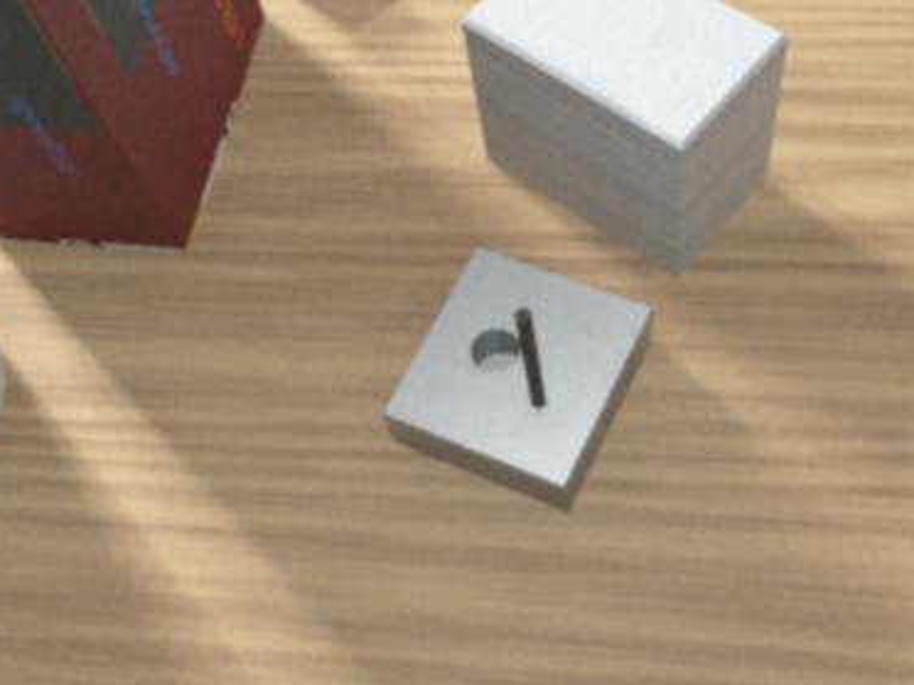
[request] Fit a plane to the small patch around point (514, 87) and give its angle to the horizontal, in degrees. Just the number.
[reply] 90
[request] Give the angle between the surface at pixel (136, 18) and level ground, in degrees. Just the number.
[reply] 90
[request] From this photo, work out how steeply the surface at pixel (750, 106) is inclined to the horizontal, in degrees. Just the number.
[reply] 90
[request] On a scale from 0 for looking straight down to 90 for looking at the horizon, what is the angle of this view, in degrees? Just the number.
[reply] 31
